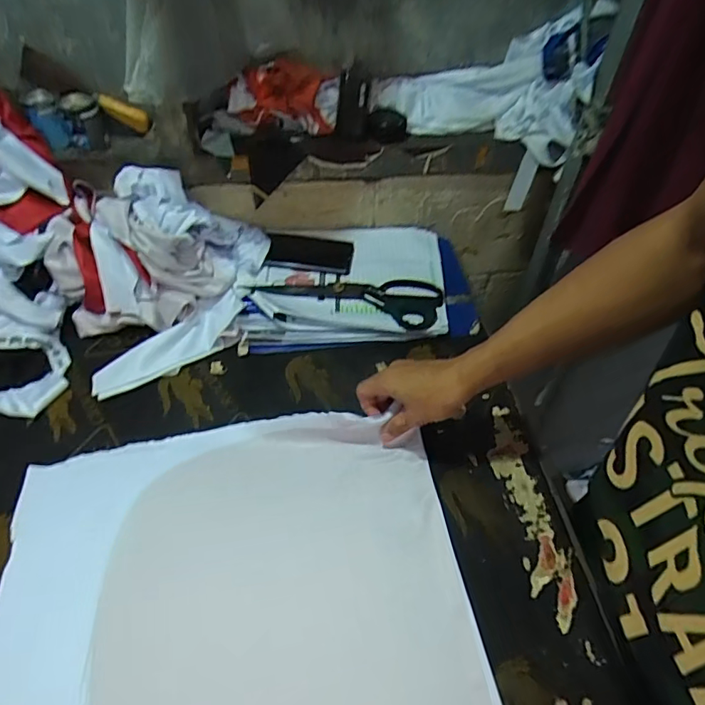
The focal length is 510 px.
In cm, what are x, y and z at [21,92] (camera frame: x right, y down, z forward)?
(-45.7, -35.7, 70.5)

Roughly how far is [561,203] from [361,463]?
1.718 ft

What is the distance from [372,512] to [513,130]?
2.000 ft

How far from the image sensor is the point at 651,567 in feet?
1.085

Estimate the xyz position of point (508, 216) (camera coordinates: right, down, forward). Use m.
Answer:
(0.272, -0.237, 0.896)

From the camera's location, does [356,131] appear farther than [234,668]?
Yes

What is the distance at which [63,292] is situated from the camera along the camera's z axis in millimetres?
709

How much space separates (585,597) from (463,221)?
621 mm

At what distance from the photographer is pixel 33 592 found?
503 mm

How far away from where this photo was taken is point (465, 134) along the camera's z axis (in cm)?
79.1

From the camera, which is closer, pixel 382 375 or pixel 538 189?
pixel 382 375

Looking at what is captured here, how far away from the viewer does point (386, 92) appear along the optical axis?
0.800m

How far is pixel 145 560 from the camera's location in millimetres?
504

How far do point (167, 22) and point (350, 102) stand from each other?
0.897 feet

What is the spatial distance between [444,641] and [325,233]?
0.620 m

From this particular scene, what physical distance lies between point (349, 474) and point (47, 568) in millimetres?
327

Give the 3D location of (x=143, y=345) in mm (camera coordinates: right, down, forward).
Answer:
(-288, -9, 701)

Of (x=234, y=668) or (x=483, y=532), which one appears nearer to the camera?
(x=234, y=668)

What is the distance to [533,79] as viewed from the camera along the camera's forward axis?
763mm

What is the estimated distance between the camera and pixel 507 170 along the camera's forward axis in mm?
823

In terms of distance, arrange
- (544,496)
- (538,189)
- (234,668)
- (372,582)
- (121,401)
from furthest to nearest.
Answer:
1. (538,189)
2. (121,401)
3. (544,496)
4. (372,582)
5. (234,668)

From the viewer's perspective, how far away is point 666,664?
1.046 ft

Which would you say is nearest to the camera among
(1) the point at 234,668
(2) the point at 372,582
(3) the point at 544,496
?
(1) the point at 234,668
